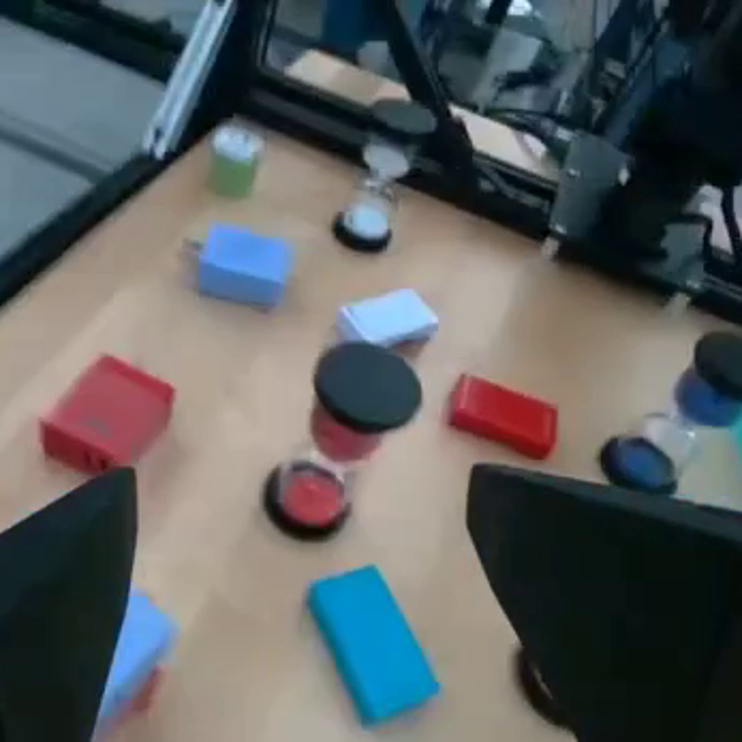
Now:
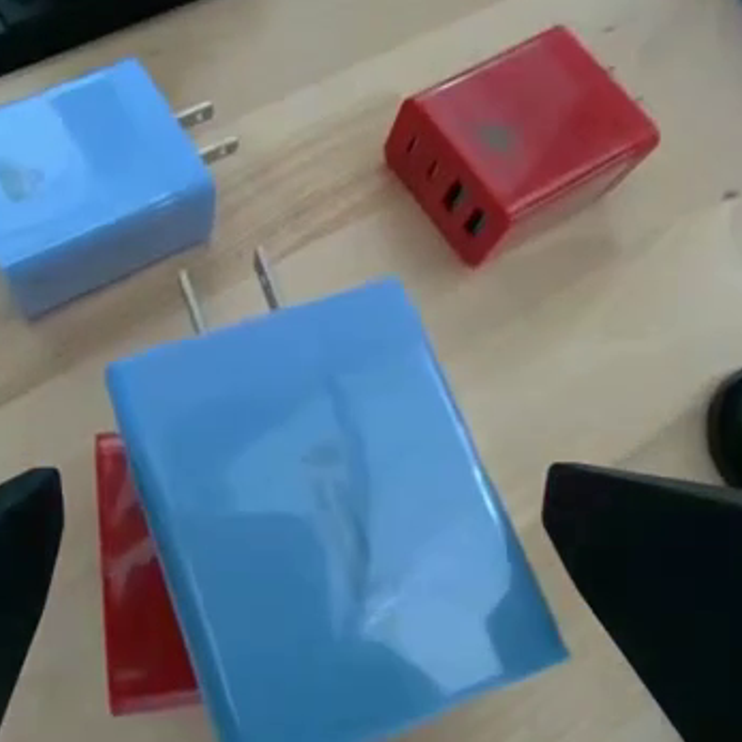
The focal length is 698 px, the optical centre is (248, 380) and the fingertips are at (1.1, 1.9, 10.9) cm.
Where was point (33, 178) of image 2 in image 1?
out of view
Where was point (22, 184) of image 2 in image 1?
out of view
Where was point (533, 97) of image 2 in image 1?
[105, 395]
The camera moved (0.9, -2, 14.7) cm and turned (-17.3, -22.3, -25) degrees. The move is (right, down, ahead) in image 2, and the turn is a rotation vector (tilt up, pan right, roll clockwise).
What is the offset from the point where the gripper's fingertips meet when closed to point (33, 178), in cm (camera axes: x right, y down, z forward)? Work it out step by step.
Same point in image 1: out of view, so can't triangulate
Depth ~ 16.3 cm
Right of the camera = (x - centre x) * depth / focal length = (33 - 248) * 16.3 / 698 = -5.0 cm
Down from the camera = (y - centre y) * depth / focal length = (178 - 380) * 16.3 / 698 = -4.7 cm
From the fingertips = (right, down, depth) - fingertips = (-5.0, -4.7, 16.3) - (1.1, 1.9, 10.9) = (-6.1, -6.6, 5.4) cm
Would the fingertips close on that exact spot? no
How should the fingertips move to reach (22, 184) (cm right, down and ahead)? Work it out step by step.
Same point in image 1: out of view, so can't triangulate
Depth ~ 16.2 cm
Right of the camera = (x - centre x) * depth / focal length = (22 - 248) * 16.2 / 698 = -5.2 cm
Down from the camera = (y - centre y) * depth / focal length = (184 - 380) * 16.2 / 698 = -4.5 cm
From the fingertips = (right, down, depth) - fingertips = (-5.2, -4.5, 16.2) - (1.1, 1.9, 10.9) = (-6.3, -6.4, 5.3) cm
Would the fingertips close on that exact spot? no
